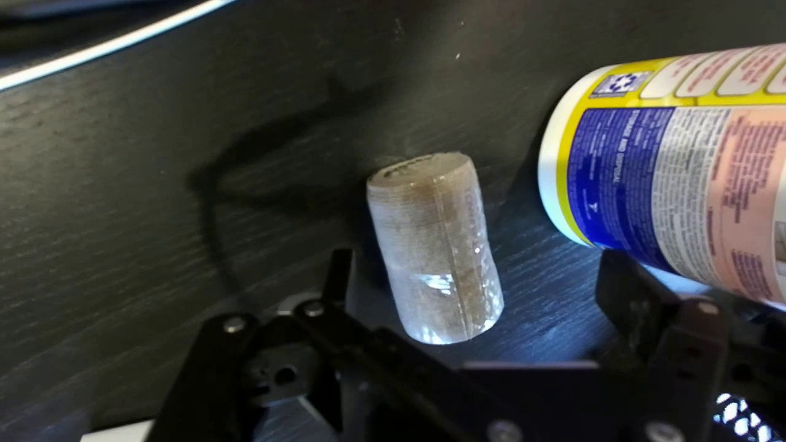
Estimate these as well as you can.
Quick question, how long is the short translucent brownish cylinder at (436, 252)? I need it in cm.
I'd put the short translucent brownish cylinder at (436, 252) at 8.7 cm.
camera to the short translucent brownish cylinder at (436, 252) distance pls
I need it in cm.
The camera is 19.1 cm from the short translucent brownish cylinder at (436, 252).
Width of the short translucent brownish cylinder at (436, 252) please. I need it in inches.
I'd say 1.9 in.
